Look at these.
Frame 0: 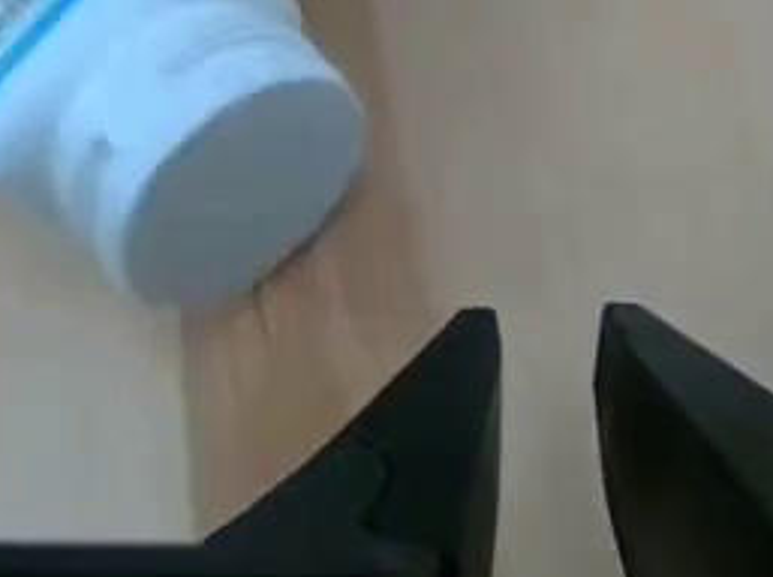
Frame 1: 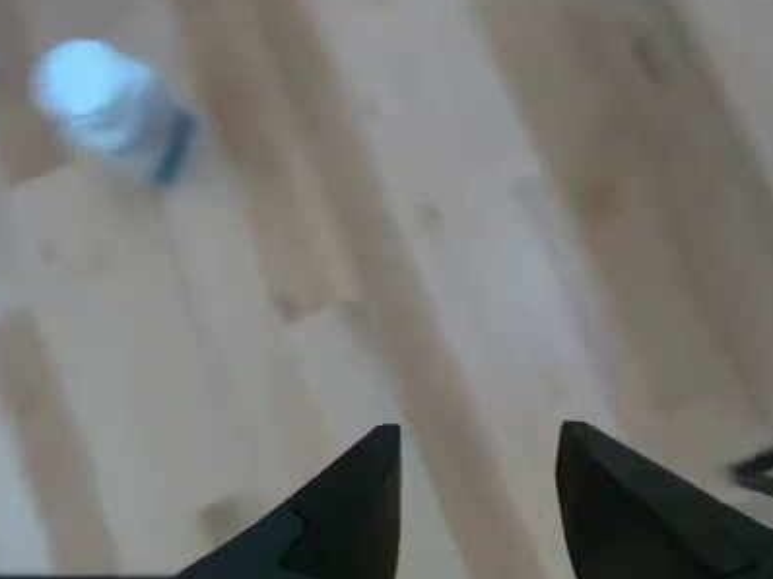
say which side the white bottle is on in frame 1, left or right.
left
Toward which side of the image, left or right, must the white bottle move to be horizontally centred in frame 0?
right
